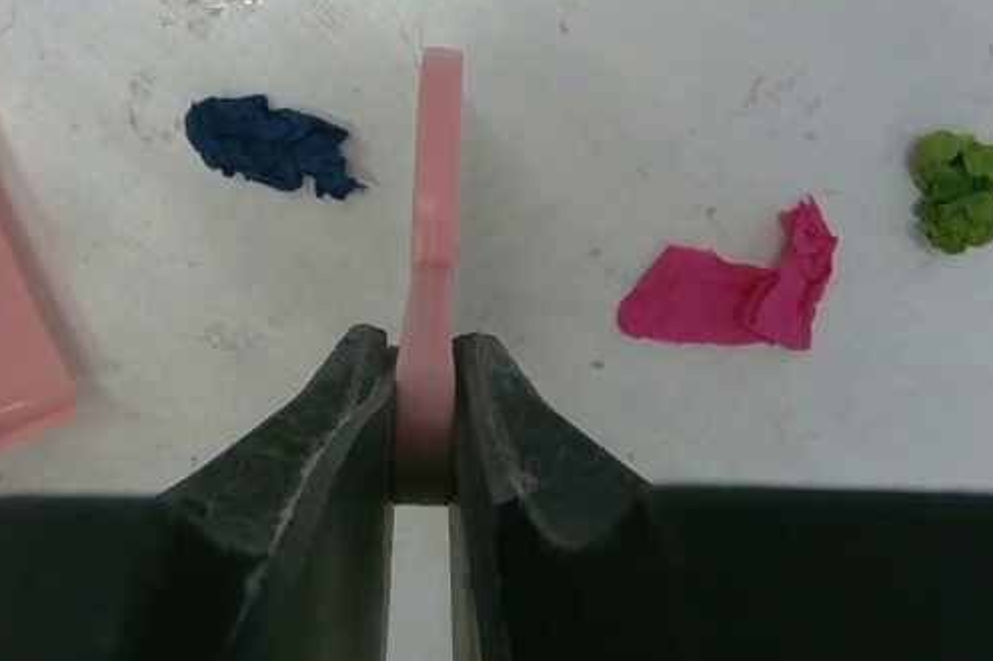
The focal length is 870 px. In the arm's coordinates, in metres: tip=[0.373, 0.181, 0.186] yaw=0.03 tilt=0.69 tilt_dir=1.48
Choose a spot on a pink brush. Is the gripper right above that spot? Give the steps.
Pink brush: at (423, 355)
Where the gripper would land: (381, 195)
Offset right in the picture ≈ -0.002 m
Offset up in the picture ≈ 0.007 m (measured in the arm's xy plane; from this camera angle, the point appears below the landing spot)
Picture right, in the arm's axes = (cos(yaw), sin(yaw)) = (cos(0.03), sin(0.03)) = (1.000, 0.030)
Picture up, in the arm's axes = (-sin(yaw), cos(yaw)) = (-0.030, 1.000)
Move = offset right × picture right + offset up × picture up = -0.002 × (1.000, 0.030) + 0.007 × (-0.030, 1.000) = (-0.002, 0.007) m
Target = tip + move = (0.373, 0.181) + (-0.002, 0.007) = (0.371, 0.188) m
Length of the move = √((-0.002)² + 0.007²) = 0.007 m
Lined up (within 0.02 m)? 0.007 < 0.02, so yes
